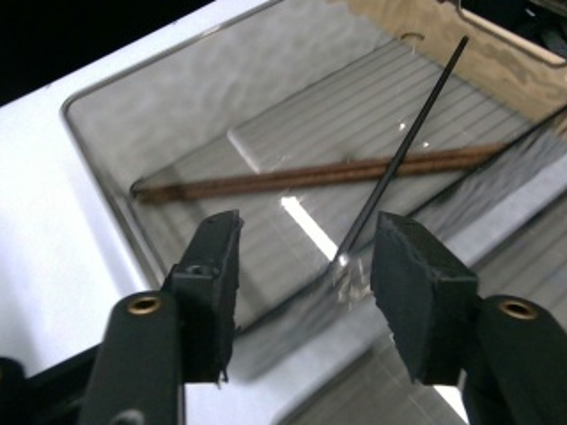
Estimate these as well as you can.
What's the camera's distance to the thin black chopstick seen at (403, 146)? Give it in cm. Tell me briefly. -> The camera is separated from the thin black chopstick seen at (403, 146) by 23.8 centimetres.
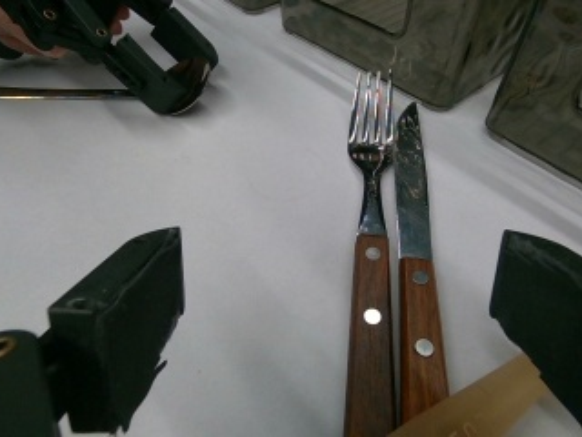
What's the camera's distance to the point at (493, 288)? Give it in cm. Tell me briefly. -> The camera is separated from the point at (493, 288) by 9.5 centimetres.
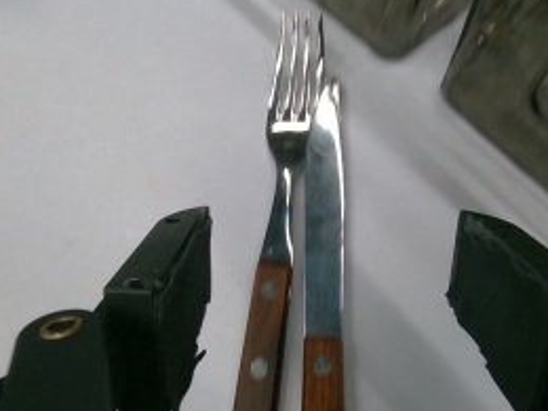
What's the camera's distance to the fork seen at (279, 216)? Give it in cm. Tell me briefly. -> The camera is separated from the fork seen at (279, 216) by 17.7 centimetres.
